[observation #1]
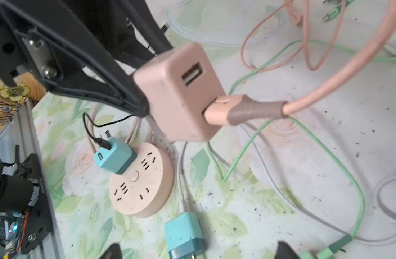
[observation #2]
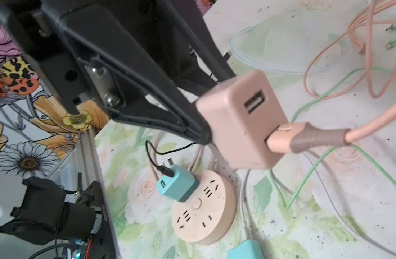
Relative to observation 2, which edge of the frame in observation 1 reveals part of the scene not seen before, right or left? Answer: Right.
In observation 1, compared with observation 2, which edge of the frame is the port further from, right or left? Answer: Right.
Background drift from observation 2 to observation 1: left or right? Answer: Left.
